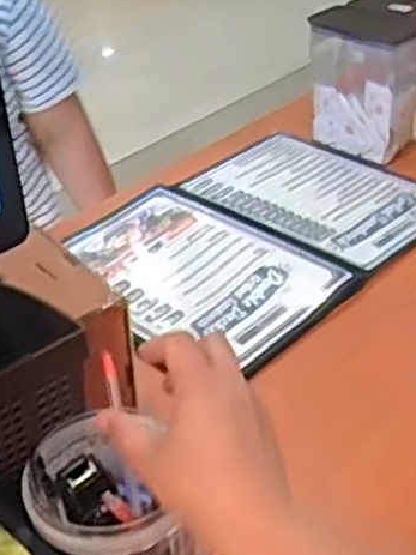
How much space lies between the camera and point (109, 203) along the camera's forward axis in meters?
1.455

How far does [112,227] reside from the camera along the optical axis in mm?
1058

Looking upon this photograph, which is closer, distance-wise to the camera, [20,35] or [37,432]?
[37,432]

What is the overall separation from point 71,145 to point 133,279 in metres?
0.449

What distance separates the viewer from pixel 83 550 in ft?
1.933

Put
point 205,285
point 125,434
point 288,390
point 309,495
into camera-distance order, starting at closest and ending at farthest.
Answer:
point 125,434 < point 309,495 < point 288,390 < point 205,285

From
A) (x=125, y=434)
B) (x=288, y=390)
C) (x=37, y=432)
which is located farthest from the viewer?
(x=288, y=390)

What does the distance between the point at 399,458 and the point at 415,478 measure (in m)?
0.022

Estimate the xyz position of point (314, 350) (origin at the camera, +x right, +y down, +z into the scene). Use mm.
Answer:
(104, 70, 873)

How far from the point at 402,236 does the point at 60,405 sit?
1.729 feet

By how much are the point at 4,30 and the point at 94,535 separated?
849 millimetres

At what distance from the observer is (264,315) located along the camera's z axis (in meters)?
0.915

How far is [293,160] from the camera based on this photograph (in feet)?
3.962

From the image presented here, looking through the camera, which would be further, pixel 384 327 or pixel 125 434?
pixel 384 327

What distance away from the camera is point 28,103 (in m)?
1.295

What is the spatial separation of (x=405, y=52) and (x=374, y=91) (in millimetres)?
82

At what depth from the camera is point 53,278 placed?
28.51 inches

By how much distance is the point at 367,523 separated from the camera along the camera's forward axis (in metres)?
0.725

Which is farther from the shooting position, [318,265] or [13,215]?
[318,265]

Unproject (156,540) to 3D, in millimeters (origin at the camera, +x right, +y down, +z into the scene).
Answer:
(-33, 169, 596)

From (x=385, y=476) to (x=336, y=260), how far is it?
29.7 centimetres

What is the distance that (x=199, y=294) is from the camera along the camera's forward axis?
0.951 m

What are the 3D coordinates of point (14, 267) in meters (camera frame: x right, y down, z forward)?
(-0.159, -0.009, 0.736)
